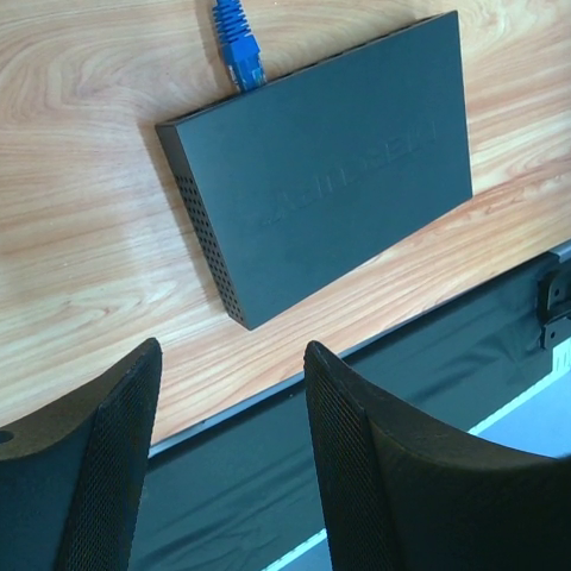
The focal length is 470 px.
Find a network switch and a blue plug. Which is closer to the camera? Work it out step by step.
Network switch: pixel (334, 155), depth ≈ 21.4 cm
Blue plug: pixel (237, 48), depth ≈ 18.7 cm
Compare the depths: 18.7 < 21.4
Closer: blue plug
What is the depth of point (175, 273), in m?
0.221
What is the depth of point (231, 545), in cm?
28.6
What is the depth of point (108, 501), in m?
0.089
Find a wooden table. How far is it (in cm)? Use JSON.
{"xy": [25, 238], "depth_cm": 18.6}
